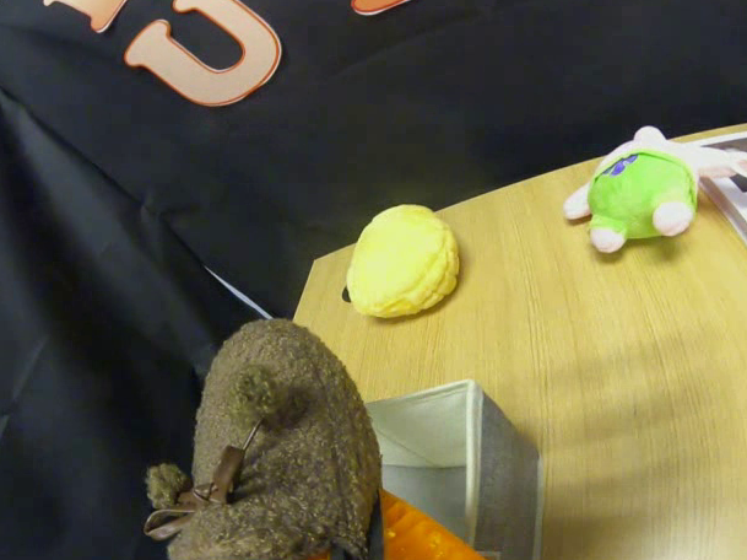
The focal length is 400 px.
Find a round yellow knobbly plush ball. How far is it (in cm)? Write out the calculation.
Position in the image: (402, 262)
Endpoints: (350, 262), (460, 262)
Size in pixels = 460 - 350 = 110 px
Physical size ≈ 14.7 cm
Depth = focal length × physical size / size in pixels = 400 × 14.7 / 110 = 53.5 cm
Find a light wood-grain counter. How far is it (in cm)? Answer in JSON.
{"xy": [666, 385], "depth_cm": 28.9}
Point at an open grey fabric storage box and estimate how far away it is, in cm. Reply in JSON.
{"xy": [476, 464], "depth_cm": 19.2}
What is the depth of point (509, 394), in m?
0.398
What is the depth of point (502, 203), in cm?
58.3
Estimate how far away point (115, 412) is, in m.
0.760
